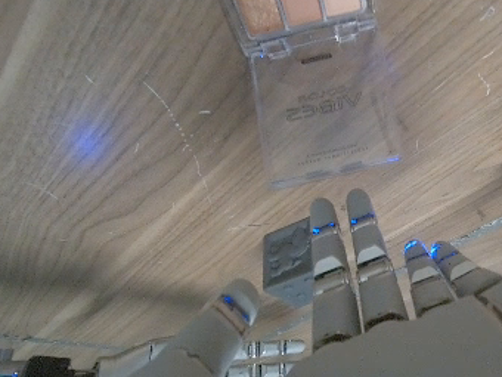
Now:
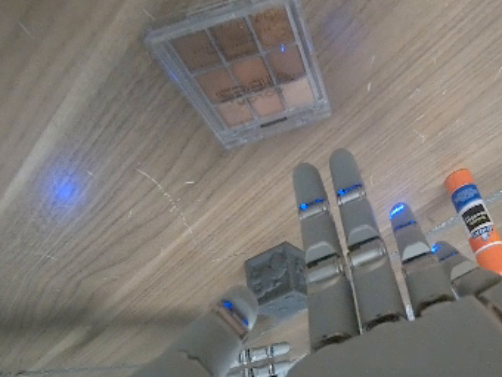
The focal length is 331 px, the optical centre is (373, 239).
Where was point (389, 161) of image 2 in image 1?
[441, 119]
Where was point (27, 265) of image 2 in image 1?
[25, 200]
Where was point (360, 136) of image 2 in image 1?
[412, 74]
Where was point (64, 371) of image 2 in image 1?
[71, 344]
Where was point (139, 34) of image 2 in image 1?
out of view
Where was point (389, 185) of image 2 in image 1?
[438, 154]
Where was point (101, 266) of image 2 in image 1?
[106, 216]
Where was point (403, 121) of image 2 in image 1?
[467, 59]
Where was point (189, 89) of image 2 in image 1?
out of view
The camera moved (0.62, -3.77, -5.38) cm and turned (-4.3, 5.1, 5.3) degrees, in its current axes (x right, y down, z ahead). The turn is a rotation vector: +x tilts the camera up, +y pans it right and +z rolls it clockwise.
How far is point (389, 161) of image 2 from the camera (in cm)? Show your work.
In image 1: (441, 119)
Lens distortion: small, but non-square pixels can throw off triangulation
Depth ≈ 28.7 cm
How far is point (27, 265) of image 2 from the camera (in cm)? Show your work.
In image 1: (25, 200)
Lens distortion: small
Corrected for the turn = (25, 200) rotated by (4.3, -5.1, -5.3) degrees = (-51, 207)
Disparity in x = -51 − 27 = -78 px
Pixels from centre = -51 − 373 = -424 px
Depth = (focal length × move right − pixels from centre × move ahead) ÷ disparity = (331 × 0.62 − (-424) × (-5.38)) ÷ (-78) = (205.22 − 2281.12) ÷ (-78) = -2075.9 ÷ (-78) = 26.6 cm
